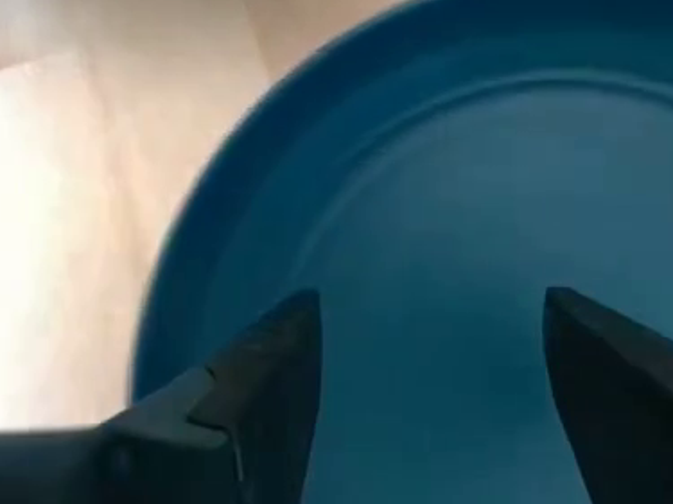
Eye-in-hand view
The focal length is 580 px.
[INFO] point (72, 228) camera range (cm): 17
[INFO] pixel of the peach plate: peach plate not found
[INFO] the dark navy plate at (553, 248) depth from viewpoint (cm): 14
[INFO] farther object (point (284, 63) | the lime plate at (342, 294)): no lime plate in this image
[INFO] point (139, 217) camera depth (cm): 16
